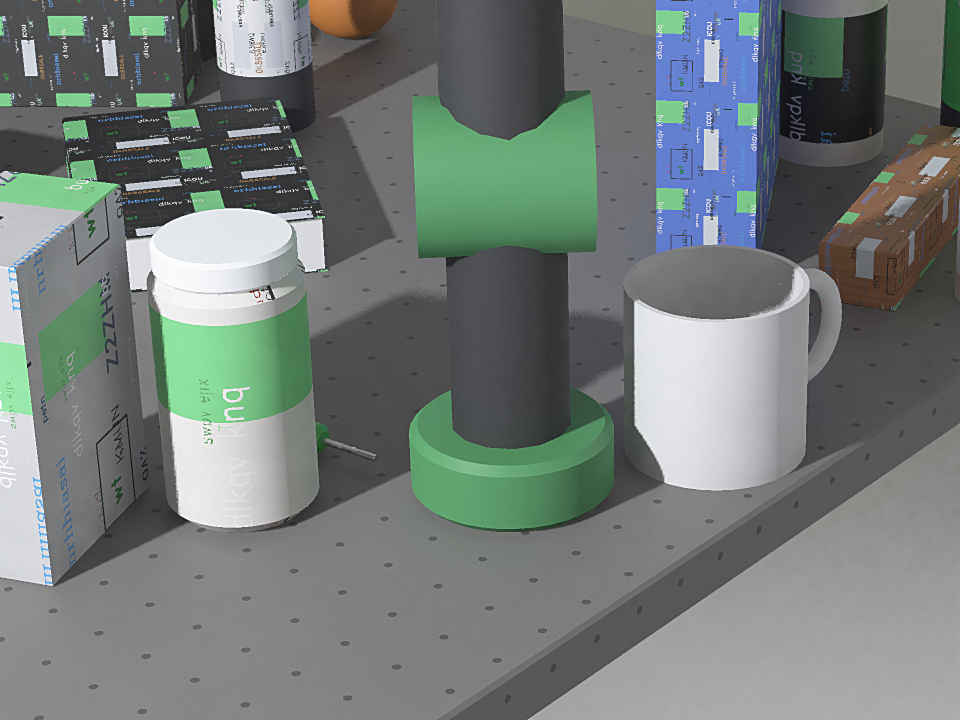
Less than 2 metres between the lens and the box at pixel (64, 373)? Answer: Yes
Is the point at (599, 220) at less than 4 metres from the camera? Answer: Yes
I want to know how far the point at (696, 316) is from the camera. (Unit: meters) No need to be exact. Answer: 1.3
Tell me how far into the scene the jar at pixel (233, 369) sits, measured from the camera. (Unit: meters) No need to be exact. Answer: 1.2
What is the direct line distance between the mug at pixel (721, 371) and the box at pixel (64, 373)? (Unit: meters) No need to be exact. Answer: 0.3
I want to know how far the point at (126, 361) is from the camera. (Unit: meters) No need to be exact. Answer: 1.3
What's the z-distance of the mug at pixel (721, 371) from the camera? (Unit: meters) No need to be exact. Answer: 1.3
